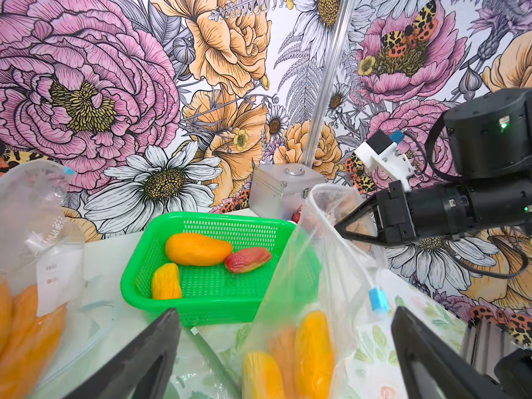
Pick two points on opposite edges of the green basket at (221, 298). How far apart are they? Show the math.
Actual size ≈ 24.3 cm
Edges: (201, 325), (211, 214)
Size in the image = √((211 − 201)² + (325 − 214)²) = 111 px
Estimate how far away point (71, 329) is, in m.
0.371
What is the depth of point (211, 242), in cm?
54.7
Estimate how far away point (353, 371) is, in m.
0.422
